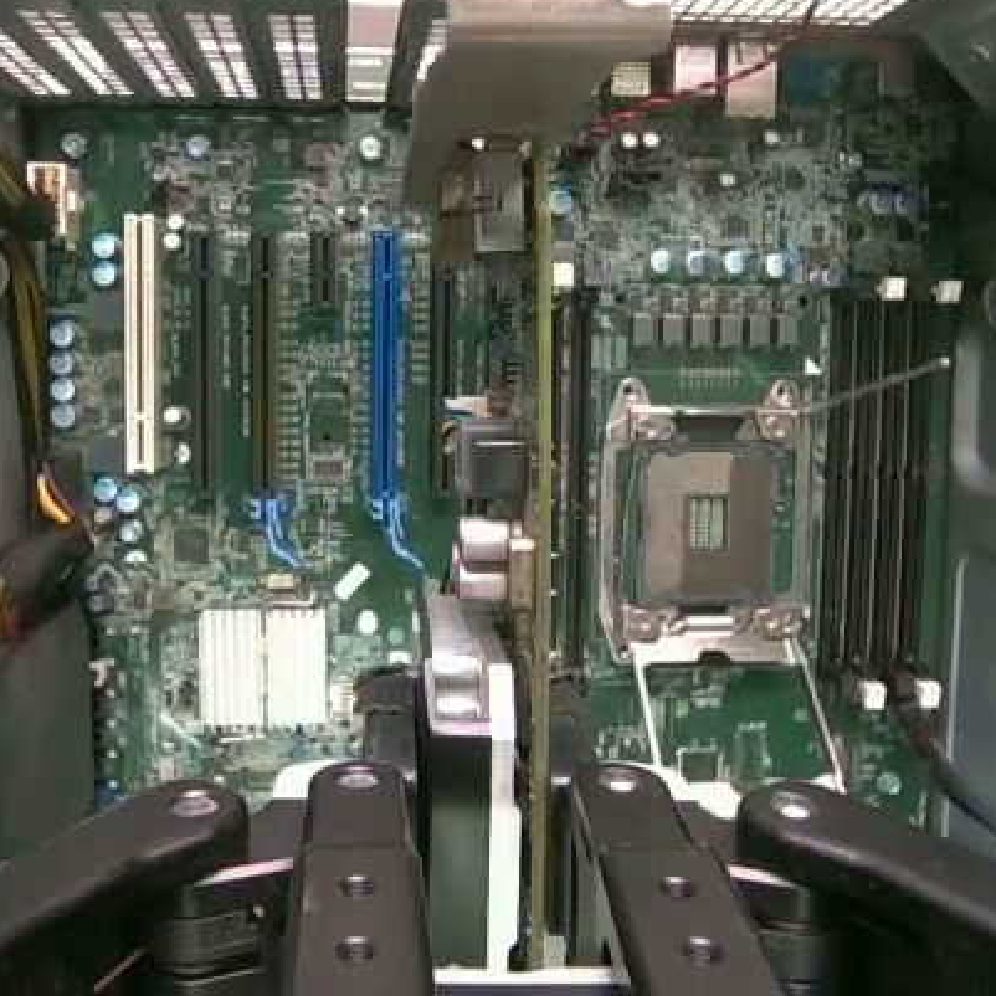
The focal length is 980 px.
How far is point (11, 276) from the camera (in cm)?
31.2
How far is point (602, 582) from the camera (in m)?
0.350
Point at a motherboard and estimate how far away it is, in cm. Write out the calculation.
Location: (289, 373)
Edges: (49, 420), (946, 440)
Size in pixels = sqrt((946 - 49)^2 + (440 - 420)^2) = 897 px
True size ≈ 31.9 cm
Distance from the camera = focal length * true size / size in pixels = 980 * 31.9 / 897 = 34.9 cm
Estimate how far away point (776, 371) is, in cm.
35.1
